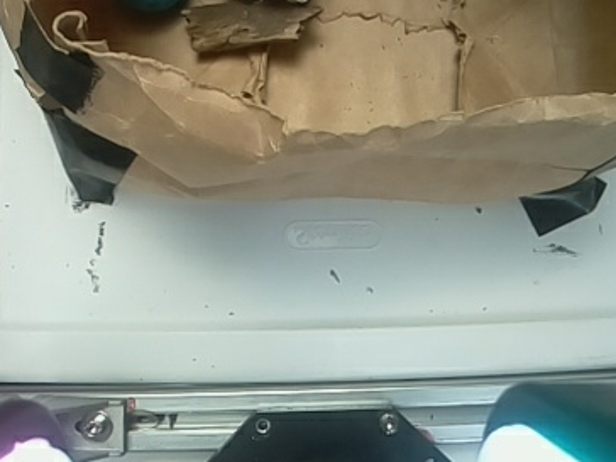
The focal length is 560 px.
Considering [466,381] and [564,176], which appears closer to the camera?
[564,176]

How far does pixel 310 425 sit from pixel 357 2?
224mm

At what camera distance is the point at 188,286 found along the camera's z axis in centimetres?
28.7

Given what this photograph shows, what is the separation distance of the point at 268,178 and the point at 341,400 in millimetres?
149

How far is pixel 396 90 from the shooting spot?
30.4 centimetres

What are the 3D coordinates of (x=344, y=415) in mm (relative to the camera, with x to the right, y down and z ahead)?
(18, 90, 273)

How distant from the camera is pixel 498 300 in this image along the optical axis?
297mm

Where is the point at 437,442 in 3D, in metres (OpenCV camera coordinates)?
(0.067, 0.108, 0.287)

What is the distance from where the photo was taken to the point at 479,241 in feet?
0.982

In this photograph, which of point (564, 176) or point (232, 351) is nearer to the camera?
point (564, 176)

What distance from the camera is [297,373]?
0.286 metres

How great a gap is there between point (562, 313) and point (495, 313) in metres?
0.036

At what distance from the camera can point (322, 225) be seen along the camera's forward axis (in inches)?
11.58

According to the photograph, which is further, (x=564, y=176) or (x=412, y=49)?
(x=412, y=49)

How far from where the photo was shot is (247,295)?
288mm

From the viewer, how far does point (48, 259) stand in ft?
0.928

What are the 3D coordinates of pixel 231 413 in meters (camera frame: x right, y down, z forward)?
(-0.039, 0.093, 0.281)

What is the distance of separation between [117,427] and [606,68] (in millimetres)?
305

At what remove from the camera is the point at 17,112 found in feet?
0.948

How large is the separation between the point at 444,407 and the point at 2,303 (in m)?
0.237

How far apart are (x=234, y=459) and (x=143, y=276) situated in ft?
0.336
